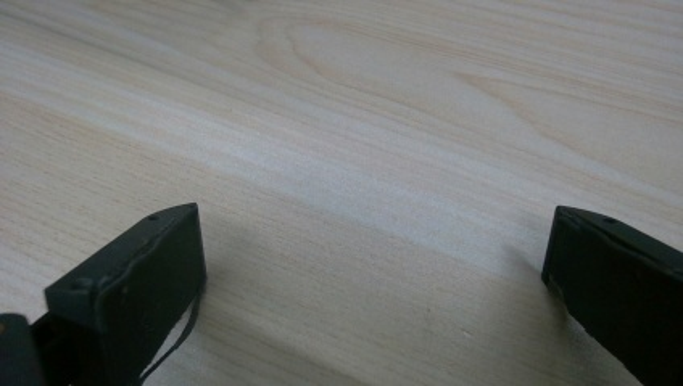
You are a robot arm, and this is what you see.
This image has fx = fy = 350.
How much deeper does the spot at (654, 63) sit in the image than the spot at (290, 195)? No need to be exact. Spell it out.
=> Twenty-six millimetres
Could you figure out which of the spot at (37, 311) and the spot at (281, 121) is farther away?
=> The spot at (281, 121)
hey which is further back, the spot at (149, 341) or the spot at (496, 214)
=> The spot at (496, 214)
